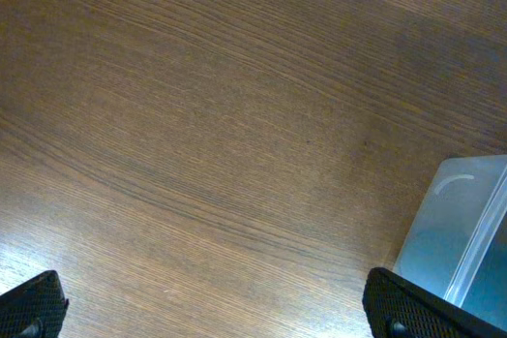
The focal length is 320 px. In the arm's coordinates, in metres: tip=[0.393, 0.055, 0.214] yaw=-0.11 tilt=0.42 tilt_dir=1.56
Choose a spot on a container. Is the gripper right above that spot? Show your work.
Container: at (462, 255)
Going straight down, the gripper lands at: (224, 199)
Error right in the image ≈ 0.163 m
Error up in the image ≈ -0.022 m
Image right, in the arm's axes = (cos(yaw), sin(yaw)) = (cos(-0.11), sin(-0.11)) = (0.994, -0.110)
Image up, in the arm's axes = (-sin(yaw), cos(yaw)) = (0.110, 0.994)
Move = error right × image right + error up × image up = 0.163 × (0.994, -0.110) + (-0.022) × (0.110, 0.994) = (0.160, -0.040) m
New position = tip + move = (0.393, 0.055) + (0.160, -0.040) = (0.553, 0.015) m
Length of the move = √(0.160² + (-0.040)²) = 0.165 m
Lined up (within 0.02 m)? 0.165 ≥ 0.02, so no
